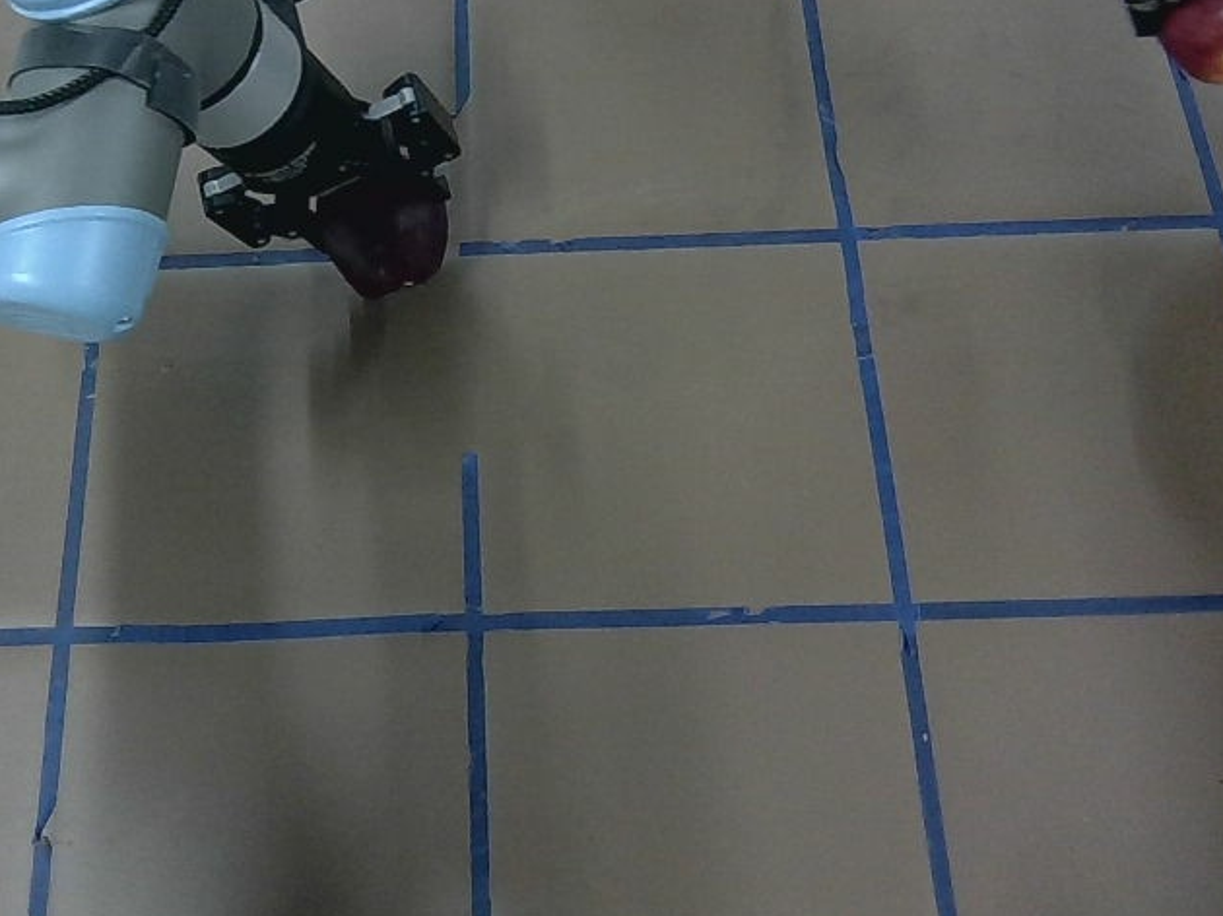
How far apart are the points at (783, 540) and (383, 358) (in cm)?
26.6
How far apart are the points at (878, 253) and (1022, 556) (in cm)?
20.3
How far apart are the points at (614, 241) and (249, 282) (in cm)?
23.8
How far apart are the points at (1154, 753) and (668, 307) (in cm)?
36.3
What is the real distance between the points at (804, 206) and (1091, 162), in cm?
19.0
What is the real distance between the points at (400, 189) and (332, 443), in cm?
16.4
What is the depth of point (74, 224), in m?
0.531
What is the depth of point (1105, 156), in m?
0.888
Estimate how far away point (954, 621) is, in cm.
77.2
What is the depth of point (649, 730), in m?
0.755
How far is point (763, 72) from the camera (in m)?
0.928
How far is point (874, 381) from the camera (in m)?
0.833
